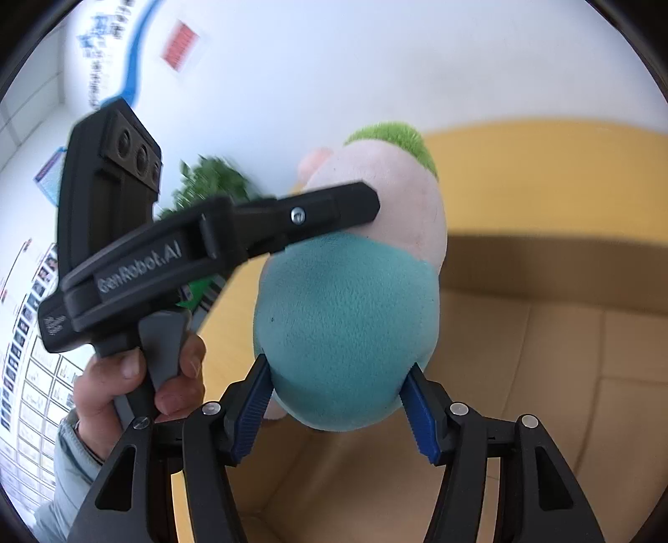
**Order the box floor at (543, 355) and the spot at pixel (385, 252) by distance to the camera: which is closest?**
the spot at pixel (385, 252)

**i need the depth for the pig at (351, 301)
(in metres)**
about 0.093 m

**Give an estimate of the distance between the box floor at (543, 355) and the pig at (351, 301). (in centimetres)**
about 18.8 cm

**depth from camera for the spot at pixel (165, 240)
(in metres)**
about 0.064 m

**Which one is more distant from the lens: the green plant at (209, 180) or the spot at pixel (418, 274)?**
the green plant at (209, 180)

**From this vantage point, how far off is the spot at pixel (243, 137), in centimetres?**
about 80.5 cm

